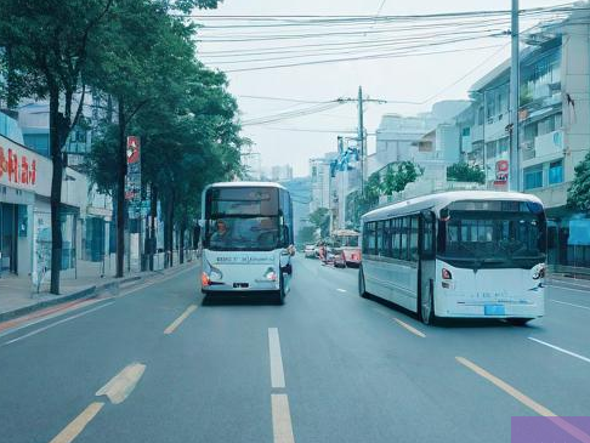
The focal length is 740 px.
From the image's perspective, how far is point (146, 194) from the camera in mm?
43281

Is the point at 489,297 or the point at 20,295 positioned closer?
the point at 489,297

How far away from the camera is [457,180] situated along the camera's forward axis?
53.3 m

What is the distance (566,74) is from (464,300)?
33.6 metres

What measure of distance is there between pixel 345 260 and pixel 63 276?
2359 centimetres

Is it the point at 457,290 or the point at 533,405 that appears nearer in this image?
the point at 533,405

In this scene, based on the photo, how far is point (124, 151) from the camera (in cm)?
3425

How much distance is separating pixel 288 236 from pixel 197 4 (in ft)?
22.2

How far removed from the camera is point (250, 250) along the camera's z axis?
64.3 ft

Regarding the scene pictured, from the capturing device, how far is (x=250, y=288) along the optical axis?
64.1 feet

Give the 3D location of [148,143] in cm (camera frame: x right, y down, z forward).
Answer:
(-775, -412, 3923)

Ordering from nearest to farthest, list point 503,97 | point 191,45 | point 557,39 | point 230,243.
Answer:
point 230,243 → point 191,45 → point 557,39 → point 503,97

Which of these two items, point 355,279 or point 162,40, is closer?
point 162,40

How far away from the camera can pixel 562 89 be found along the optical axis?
4412 cm

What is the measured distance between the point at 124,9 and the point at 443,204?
988 cm

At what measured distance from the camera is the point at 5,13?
1728 cm

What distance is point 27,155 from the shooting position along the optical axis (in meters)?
33.4

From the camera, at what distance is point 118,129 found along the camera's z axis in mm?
36601

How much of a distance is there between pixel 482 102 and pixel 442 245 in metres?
47.3

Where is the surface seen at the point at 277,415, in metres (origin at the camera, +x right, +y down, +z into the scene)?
(-0.17, 1.89, 7.29)

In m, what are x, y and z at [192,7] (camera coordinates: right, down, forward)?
(-2.72, -5.66, 19.52)

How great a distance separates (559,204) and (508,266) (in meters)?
31.1

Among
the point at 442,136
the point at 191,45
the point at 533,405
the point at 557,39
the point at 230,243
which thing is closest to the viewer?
the point at 533,405
